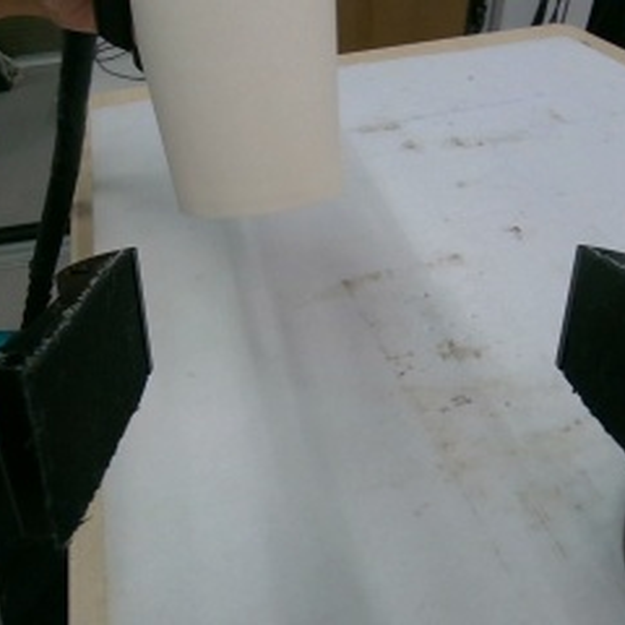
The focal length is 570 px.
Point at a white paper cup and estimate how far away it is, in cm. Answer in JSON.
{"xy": [238, 55], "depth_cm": 14.8}
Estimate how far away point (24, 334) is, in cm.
7.8
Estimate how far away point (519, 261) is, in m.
0.336
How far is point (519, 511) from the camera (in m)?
0.222
